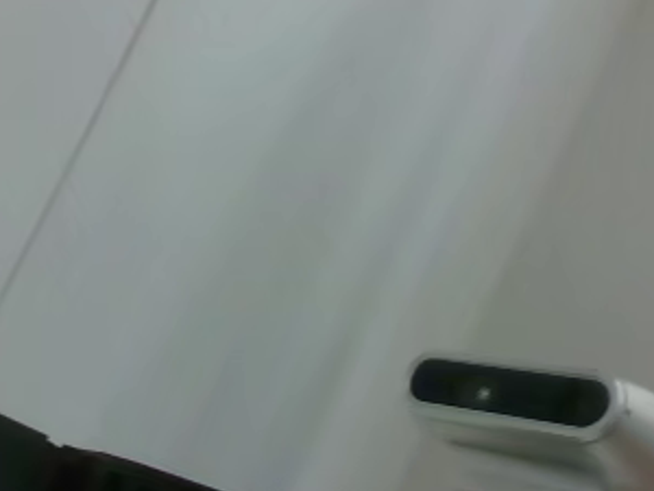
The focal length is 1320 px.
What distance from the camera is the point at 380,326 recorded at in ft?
4.63

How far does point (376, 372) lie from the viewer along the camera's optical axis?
1464mm

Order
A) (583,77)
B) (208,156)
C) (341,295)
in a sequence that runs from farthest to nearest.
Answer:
(583,77) > (341,295) > (208,156)

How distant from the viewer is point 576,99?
5.886 ft

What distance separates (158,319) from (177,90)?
0.18m

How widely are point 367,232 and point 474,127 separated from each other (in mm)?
234

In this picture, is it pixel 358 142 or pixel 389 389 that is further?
pixel 389 389

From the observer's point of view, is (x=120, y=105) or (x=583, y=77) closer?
(x=120, y=105)

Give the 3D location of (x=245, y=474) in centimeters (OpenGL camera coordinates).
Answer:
(-7.5, -21.2, -122.1)

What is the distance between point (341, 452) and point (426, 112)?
1.355 feet

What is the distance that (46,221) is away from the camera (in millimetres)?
759

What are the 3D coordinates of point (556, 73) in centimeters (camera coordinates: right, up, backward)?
(27.7, 20.8, -164.6)

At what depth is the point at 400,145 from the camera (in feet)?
4.09

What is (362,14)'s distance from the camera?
41.39 inches

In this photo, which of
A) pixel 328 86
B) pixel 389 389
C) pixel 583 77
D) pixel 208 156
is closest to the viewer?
pixel 208 156

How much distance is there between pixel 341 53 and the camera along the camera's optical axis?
41.04 inches

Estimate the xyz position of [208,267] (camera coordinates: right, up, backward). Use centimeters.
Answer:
(-8.8, -1.6, -97.6)

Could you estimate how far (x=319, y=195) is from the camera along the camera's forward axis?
44.01 inches

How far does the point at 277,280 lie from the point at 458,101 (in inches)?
13.58

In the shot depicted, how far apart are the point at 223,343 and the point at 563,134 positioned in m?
0.87

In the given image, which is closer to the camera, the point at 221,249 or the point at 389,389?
the point at 221,249

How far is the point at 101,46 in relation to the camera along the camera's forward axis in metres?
0.74

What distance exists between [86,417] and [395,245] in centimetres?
52.4
